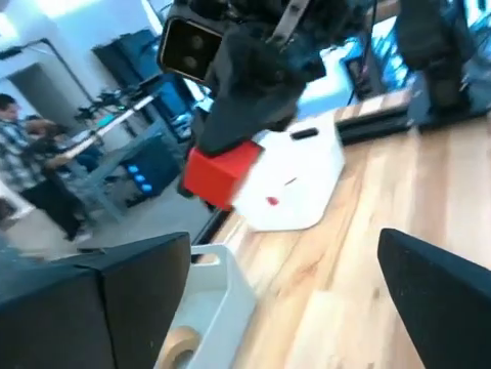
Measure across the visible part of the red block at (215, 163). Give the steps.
True size ≈ 3.3 cm
Edge pixels: (192, 150), (244, 179)
Size in pixels = sqrt((244 - 192)^2 + (179 - 150)^2) = 60 px
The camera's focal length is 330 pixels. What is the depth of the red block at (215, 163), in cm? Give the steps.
Depth = focal length * true size / size in pixels = 330 * 3.3 / 60 = 18.1 cm
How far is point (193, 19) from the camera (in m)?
0.229
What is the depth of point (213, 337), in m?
0.324
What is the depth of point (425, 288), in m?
0.081
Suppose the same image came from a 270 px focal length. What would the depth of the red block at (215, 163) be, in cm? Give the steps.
Depth = focal length * true size / size in pixels = 270 * 3.3 / 60 = 14.8 cm
